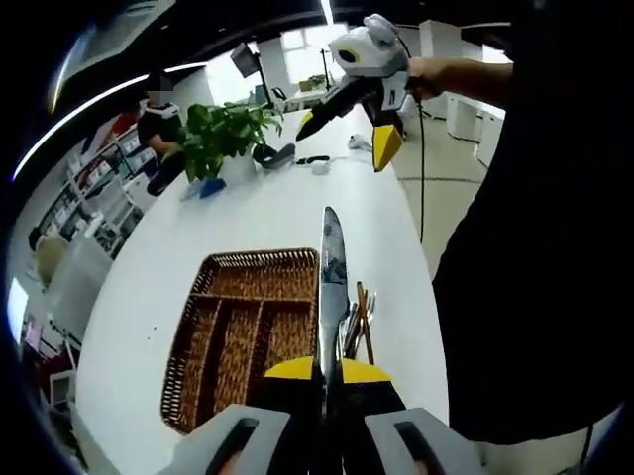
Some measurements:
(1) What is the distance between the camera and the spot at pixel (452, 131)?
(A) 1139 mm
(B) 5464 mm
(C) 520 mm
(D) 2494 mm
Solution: D
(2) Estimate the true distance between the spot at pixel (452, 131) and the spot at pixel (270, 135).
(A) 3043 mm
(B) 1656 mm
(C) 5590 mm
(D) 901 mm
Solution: A
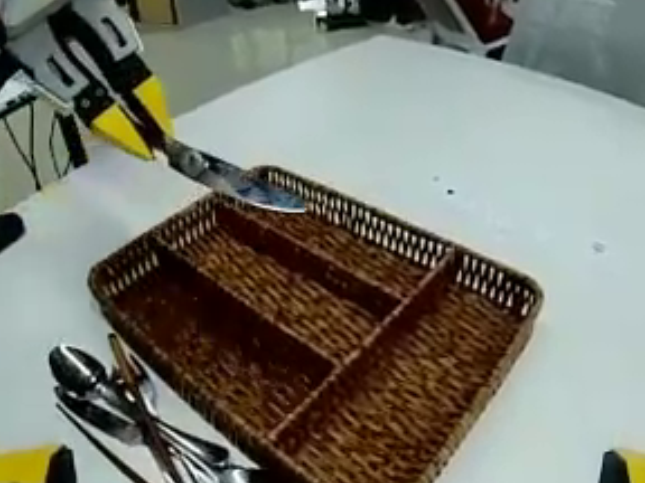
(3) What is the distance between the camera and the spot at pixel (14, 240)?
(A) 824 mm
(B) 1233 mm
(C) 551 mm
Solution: C
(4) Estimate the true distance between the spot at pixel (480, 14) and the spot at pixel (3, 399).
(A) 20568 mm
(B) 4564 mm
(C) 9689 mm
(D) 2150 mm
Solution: D
